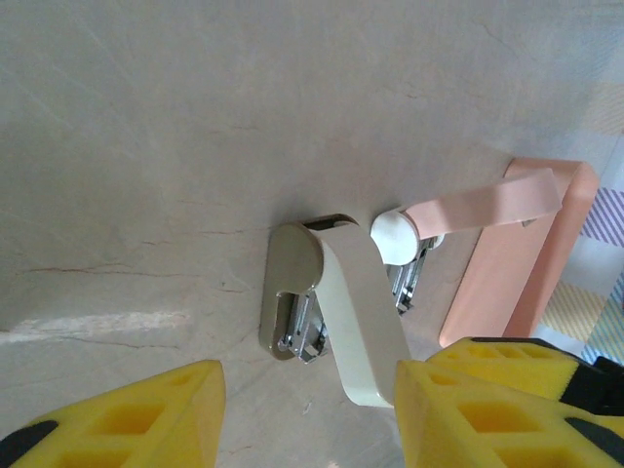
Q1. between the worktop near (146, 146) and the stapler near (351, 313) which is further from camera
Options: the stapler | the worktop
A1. the stapler

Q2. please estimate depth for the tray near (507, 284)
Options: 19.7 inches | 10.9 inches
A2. 10.9 inches

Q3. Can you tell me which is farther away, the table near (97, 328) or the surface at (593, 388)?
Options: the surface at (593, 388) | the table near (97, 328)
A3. the surface at (593, 388)

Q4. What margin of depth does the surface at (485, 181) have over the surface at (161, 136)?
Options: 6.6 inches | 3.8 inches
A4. 6.6 inches

